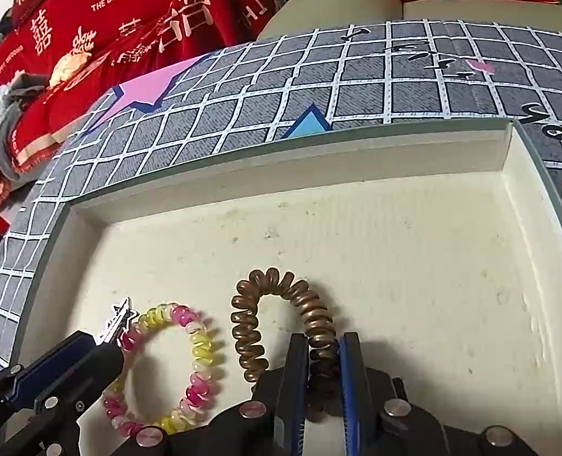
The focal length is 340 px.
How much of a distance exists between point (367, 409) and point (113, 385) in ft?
0.44

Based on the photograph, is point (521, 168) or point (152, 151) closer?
point (521, 168)

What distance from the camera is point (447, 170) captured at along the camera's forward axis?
0.506 feet

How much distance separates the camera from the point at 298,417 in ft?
0.23

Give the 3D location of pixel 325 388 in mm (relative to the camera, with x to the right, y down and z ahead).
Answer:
(15, 56, 108)

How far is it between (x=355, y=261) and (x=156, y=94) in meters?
0.32

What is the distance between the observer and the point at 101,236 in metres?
0.23

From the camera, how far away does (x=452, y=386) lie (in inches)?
4.05

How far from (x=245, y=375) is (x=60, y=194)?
11.56 inches

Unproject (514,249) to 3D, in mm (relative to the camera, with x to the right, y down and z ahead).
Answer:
(104, 7, 125)

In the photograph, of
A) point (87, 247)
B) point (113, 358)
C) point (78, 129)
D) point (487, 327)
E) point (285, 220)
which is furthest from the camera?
point (78, 129)

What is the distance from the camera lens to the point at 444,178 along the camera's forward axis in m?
0.16

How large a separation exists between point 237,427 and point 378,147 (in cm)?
13.4

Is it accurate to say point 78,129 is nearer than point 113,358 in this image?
No

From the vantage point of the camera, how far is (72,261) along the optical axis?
8.27 inches

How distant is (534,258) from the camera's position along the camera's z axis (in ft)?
0.38

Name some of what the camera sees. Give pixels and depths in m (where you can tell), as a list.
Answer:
- bronze spiral hair tie [275, 314]
- shallow cream tray [521, 194]: 0.127 m
- silver star hair clip [117, 319]: 0.161 m

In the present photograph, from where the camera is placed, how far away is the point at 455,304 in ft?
0.40
